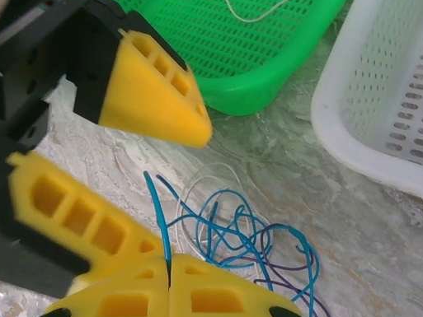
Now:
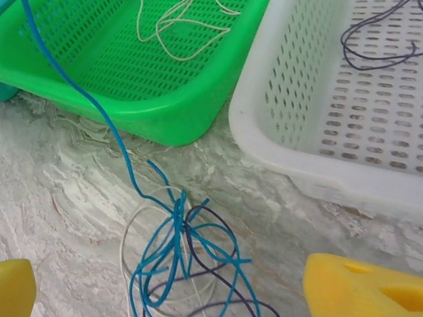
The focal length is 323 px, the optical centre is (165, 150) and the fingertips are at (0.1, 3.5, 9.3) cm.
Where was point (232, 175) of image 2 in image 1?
[293, 150]
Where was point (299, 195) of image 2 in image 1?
[361, 177]
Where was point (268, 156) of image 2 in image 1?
[349, 153]
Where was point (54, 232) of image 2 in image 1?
[117, 189]
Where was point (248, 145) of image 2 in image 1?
[329, 140]
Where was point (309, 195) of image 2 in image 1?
[373, 180]
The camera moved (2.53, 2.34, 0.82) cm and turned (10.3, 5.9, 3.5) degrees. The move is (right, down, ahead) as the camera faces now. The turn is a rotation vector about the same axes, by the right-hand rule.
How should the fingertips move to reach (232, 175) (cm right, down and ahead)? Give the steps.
Same point in image 1: (293, 150)
Lens distortion: small
Corrected for the turn = (293, 150) rotated by (-10.3, -5.9, -3.5) degrees = (259, 201)
Parallax in x = 259 - 232 = 27 px
Pixels from centre = 259 - 165 = 94 px
Depth = (focal length × move right - pixels from centre × move ahead) / parallax = (323 × 2.53 - 94 × 0.82) / 27 = (817.19 - 77.08) / 27 = 740.11 / 27 = 27.4 cm
Right of the camera = (x - centre x) × depth / focal length = (232 - 165) × 27.4 / 323 = 5.7 cm
Down from the camera = (y - centre y) × depth / focal length = (175 - 150) × 27.4 / 323 = 2.1 cm
From the fingertips = (right, down, depth) - fingertips = (5.7, 2.1, 27.4) - (0.1, 3.5, 9.3) = (5.6, -1.4, 18.1) cm
Would closing now pinch that exact spot? no
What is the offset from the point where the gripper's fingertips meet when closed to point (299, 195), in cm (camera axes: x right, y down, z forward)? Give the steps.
Same point in image 1: (361, 177)
Lens distortion: small
Corrected for the turn = (361, 177) rotated by (-10.3, -5.9, -3.5) degrees = (326, 223)
Parallax in y = 223 - 195 = 28 px
Pixels from centre = 223 - 150 = 73 px
Depth = (focal length × move down - pixels from centre × move ahead) / parallax = (323 × 2.34 - 73 × 0.82) / 28 = (755.82 - 59.86) / 28 = 695.96 / 28 = 24.9 cm
Right of the camera = (x - centre x) × depth / focal length = (299 - 165) × 24.9 / 323 = 10.3 cm
Down from the camera = (y - centre y) × depth / focal length = (195 - 150) × 24.9 / 323 = 3.5 cm
From the fingertips = (right, down, depth) - fingertips = (10.3, 3.5, 24.9) - (0.1, 3.5, 9.3) = (10.2, 0.0, 15.6) cm
Would closing now pinch that exact spot? no
